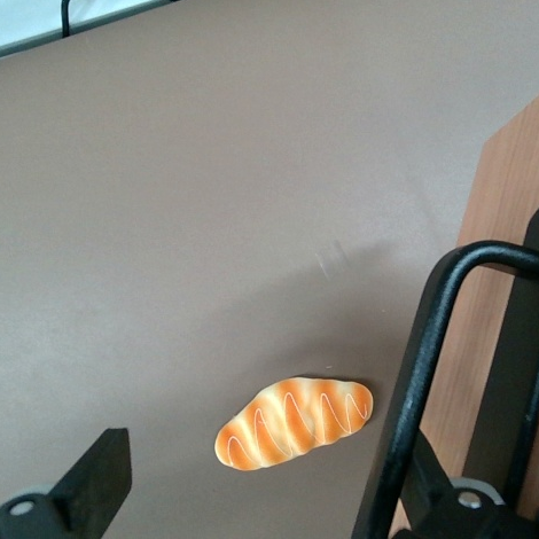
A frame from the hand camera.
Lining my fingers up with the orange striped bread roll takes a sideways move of 1.6 cm to the right.
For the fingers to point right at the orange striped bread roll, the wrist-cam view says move down.
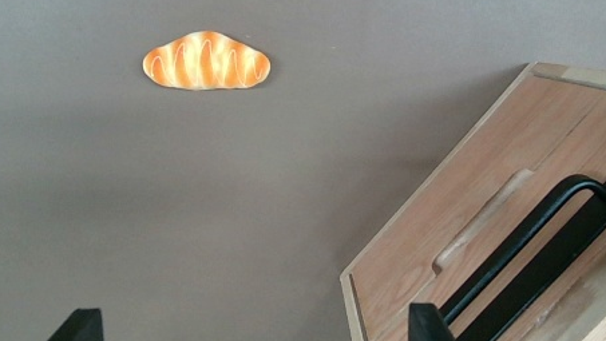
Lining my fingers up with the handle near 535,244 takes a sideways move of 19.1 cm to the right.
